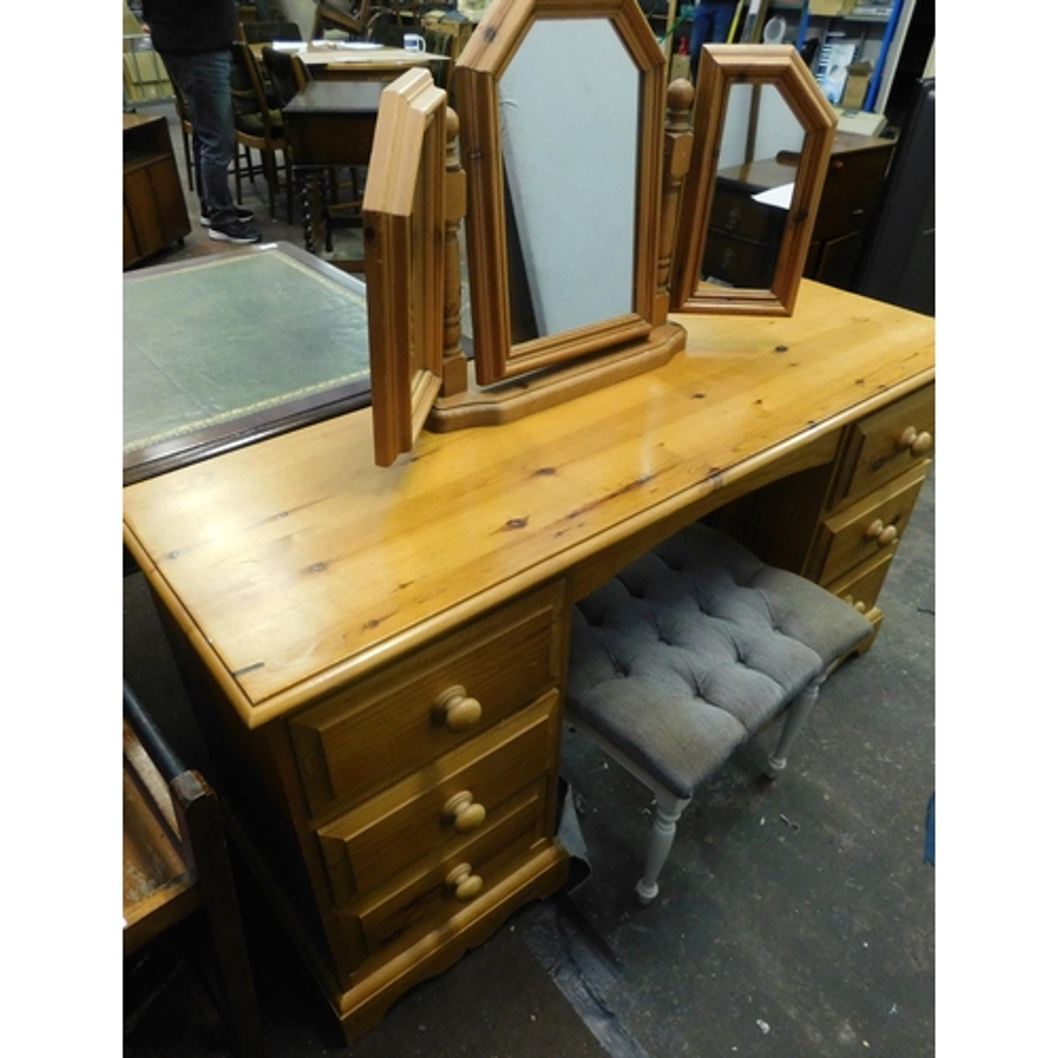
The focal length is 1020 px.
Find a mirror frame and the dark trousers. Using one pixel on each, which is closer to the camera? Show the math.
Mirror frame: pixel (407, 261), depth: about 122.8 cm
Dark trousers: pixel (210, 125), depth: about 435.3 cm
Comparison: 122.8 < 435.3
Answer: mirror frame
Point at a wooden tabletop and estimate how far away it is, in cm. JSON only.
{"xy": [487, 498], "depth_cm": 140.1}
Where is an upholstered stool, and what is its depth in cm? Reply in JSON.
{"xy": [699, 665], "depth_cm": 172.2}
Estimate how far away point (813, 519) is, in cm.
195.7
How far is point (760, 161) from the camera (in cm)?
172.9
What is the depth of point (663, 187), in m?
1.64
